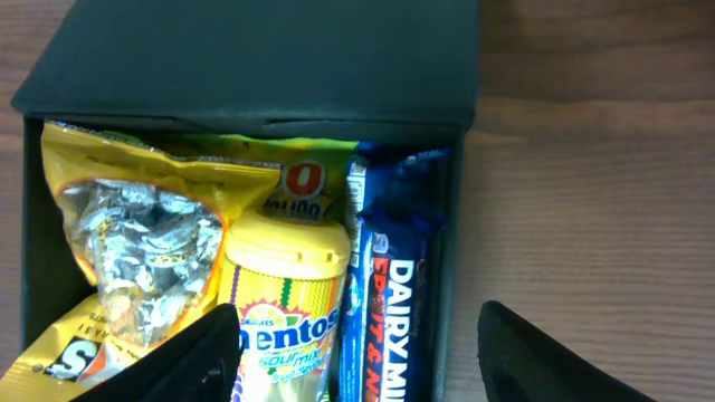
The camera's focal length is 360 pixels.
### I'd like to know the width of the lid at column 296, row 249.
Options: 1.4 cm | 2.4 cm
2.4 cm

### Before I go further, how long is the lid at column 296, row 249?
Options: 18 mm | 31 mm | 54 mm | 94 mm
54 mm

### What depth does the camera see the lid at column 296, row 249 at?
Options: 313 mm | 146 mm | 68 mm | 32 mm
146 mm

